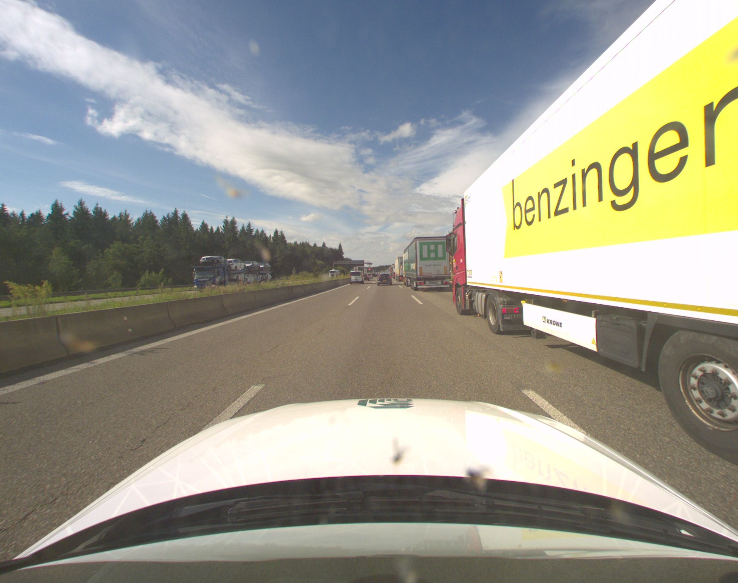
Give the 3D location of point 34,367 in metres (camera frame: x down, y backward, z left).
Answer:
(1.34, -6.42, 6.06)

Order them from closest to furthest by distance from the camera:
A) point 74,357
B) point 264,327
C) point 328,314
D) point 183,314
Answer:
point 74,357 → point 264,327 → point 183,314 → point 328,314

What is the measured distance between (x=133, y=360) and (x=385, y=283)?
3461 cm

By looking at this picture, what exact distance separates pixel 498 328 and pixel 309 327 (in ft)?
16.7

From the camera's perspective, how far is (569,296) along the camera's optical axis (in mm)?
4567

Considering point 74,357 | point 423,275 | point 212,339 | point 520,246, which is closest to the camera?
point 520,246

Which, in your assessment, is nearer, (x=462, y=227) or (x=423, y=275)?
(x=462, y=227)

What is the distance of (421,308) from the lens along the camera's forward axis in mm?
14148

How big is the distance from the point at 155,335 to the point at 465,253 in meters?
9.41

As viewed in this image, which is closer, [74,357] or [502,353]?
[502,353]

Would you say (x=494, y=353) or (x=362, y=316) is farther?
(x=362, y=316)

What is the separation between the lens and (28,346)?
21.7 feet

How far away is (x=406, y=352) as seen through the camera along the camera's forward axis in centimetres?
644

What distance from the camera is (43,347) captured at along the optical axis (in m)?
6.81

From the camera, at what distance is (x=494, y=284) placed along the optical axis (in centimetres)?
800

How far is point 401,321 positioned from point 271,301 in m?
11.2

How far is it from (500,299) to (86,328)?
943cm

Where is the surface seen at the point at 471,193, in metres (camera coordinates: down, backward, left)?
(-2.81, -9.42, -2.98)

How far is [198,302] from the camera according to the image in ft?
41.1

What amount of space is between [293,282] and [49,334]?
19869 millimetres

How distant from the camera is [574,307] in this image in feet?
19.8

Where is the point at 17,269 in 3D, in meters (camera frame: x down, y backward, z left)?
(-4.08, -62.93, 63.39)

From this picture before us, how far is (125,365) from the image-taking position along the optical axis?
6.17 metres
